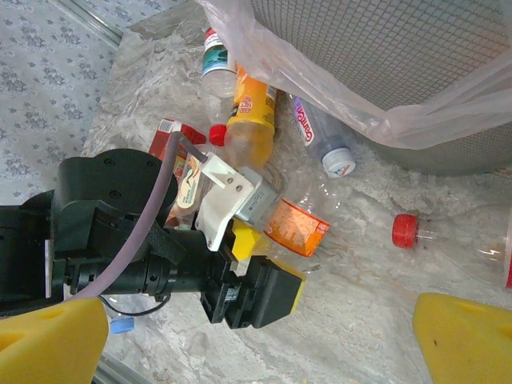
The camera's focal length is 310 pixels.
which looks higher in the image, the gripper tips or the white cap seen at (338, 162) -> the white cap seen at (338, 162)
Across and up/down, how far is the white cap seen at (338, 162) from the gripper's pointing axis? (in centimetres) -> 8.3 cm to the right, 3.6 cm down
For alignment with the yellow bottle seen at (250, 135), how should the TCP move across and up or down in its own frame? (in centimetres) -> 0.9 cm to the left, 3.2 cm down
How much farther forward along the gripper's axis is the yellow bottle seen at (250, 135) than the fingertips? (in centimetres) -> 31.8 cm
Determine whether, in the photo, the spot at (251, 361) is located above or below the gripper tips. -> below
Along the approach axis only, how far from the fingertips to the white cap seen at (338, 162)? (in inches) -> 9.2 in
